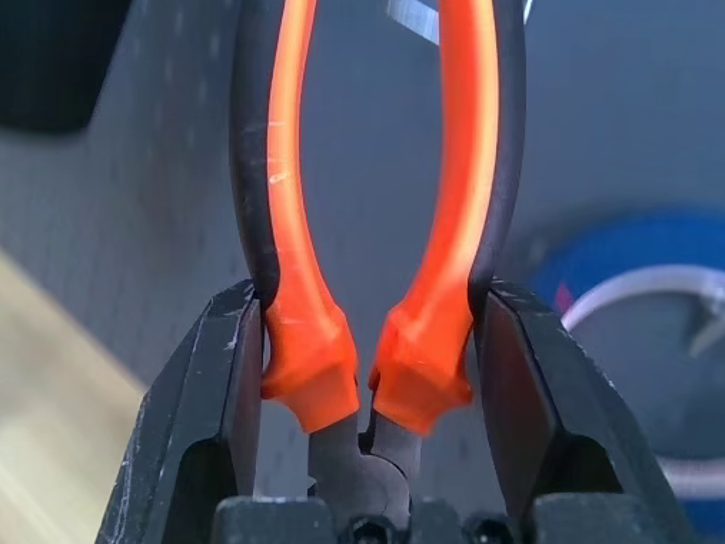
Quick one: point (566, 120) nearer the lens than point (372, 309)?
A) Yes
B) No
A
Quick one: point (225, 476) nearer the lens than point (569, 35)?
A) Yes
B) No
A
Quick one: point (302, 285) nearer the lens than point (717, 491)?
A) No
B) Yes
B
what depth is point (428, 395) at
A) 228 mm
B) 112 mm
B
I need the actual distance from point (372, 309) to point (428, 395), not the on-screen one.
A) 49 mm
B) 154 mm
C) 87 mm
B
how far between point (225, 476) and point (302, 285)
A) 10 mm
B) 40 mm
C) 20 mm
B
